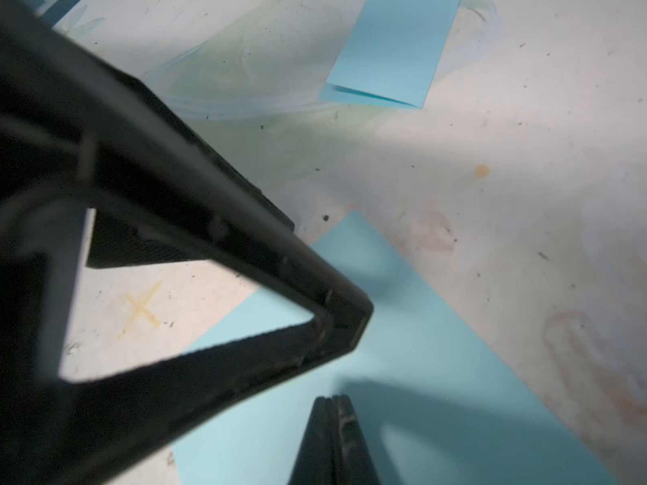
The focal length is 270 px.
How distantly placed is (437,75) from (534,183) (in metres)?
0.080

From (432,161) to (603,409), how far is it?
10.4 centimetres

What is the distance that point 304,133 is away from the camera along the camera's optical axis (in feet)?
0.539

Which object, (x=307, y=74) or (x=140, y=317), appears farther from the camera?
(x=307, y=74)

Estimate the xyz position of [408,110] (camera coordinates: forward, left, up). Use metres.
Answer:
(0.150, -0.046, 0.066)

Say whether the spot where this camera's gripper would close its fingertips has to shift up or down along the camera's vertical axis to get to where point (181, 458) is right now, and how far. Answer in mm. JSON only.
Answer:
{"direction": "down", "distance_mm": 26}

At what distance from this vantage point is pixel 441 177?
0.128 meters

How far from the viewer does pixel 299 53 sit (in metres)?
0.202

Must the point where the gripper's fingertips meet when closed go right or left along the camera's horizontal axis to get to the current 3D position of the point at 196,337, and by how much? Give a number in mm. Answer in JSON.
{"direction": "left", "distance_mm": 61}

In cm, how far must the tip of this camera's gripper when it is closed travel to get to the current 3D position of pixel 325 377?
1.2

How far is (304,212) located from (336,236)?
0.022 m

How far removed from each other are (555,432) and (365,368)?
0.194ft

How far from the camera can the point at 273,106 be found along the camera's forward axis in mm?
184

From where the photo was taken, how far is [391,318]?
0.107m

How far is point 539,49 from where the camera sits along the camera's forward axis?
14.5 centimetres

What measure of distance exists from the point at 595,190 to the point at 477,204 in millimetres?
43

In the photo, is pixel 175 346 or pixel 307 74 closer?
pixel 175 346

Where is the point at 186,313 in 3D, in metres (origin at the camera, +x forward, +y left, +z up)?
(0.134, 0.068, -0.033)

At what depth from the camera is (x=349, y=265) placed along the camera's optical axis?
0.399ft

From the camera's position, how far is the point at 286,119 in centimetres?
17.4

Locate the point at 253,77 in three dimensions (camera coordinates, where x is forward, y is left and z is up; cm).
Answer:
(20.6, 5.2, 11.3)

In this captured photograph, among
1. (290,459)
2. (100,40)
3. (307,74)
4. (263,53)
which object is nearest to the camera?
(290,459)

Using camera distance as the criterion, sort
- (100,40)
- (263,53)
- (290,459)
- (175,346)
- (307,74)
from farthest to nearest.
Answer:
(100,40)
(263,53)
(307,74)
(175,346)
(290,459)

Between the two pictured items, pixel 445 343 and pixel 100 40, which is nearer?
pixel 445 343

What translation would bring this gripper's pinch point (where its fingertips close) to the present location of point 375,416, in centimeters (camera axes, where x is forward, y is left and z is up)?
(0.1, -1.7, -0.4)

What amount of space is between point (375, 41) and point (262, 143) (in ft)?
0.304

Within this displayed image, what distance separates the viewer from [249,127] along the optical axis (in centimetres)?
18.2
